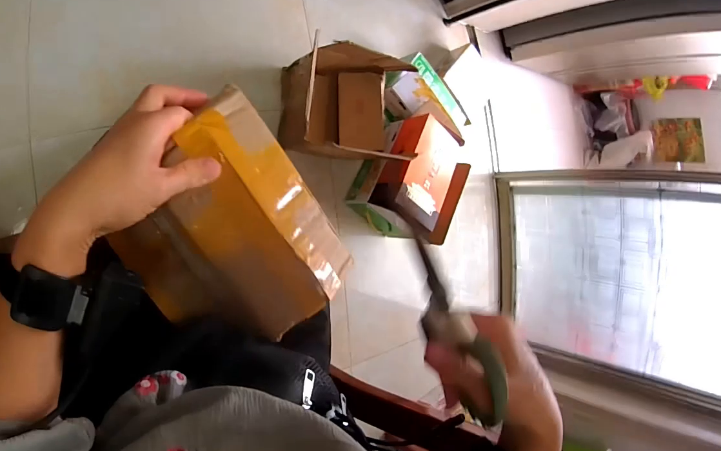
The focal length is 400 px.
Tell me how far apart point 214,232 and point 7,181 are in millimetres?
696

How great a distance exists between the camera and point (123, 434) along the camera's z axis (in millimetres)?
232

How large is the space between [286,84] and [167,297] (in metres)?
0.807

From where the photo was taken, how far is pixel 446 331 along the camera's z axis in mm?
261

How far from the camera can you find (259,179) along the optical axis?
0.291 m

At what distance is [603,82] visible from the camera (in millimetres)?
2170

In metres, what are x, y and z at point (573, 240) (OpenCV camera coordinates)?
(0.865, 0.035, 1.433)

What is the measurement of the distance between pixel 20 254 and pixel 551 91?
2488 mm

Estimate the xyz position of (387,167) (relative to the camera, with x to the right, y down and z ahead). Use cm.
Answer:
(7.7, -15.7, 107.9)

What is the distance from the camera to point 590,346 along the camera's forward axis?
4.521ft

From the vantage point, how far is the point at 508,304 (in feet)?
5.567

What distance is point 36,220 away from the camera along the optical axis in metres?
0.170

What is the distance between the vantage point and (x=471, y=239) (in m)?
1.682

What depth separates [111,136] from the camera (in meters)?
0.208

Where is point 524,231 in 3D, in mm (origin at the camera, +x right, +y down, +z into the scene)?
(706, 11, 1591)

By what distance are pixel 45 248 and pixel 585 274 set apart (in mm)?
1630

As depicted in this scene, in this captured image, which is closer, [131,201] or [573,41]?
[131,201]

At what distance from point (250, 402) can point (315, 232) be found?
0.147m

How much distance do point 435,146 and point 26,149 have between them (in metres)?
1.041
